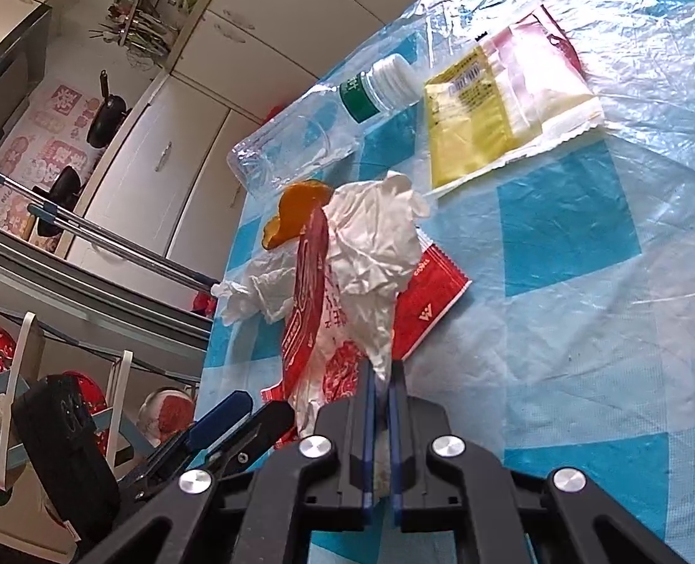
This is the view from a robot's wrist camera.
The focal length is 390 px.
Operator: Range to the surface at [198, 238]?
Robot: 131.5 cm
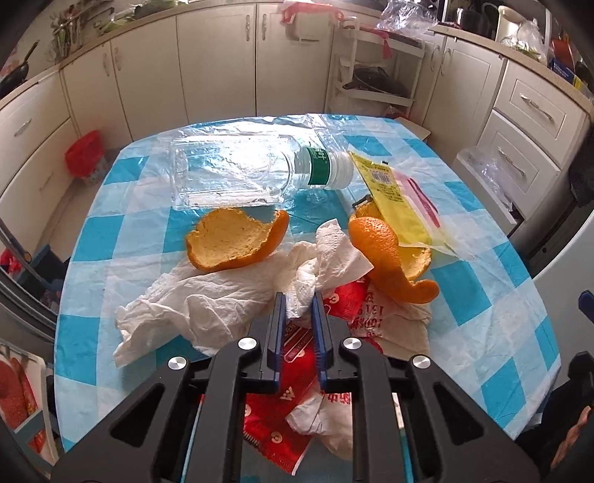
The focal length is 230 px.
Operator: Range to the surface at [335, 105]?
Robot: 95.7 cm
